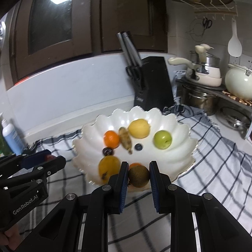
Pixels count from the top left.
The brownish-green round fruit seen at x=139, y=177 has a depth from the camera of 104 mm.
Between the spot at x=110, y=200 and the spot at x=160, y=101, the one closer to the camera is the spot at x=110, y=200.
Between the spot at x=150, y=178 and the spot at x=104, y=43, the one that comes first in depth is the spot at x=150, y=178.
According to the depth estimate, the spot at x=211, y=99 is 396 mm from the camera.
